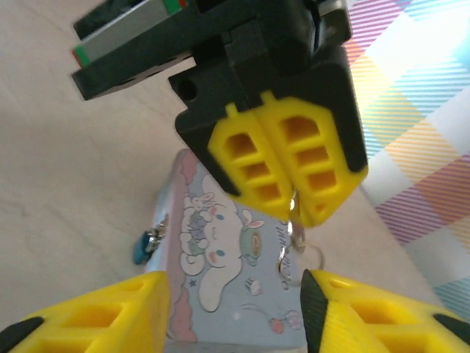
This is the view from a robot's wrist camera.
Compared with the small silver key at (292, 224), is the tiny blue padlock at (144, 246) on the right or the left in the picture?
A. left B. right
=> A. left
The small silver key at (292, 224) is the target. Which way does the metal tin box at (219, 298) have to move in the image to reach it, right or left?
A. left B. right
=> B. right
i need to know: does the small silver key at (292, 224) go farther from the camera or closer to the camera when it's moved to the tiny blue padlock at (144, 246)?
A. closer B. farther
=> B. farther
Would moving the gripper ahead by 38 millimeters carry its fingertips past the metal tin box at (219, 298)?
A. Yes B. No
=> B. No
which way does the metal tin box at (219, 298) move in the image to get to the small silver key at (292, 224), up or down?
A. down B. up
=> B. up
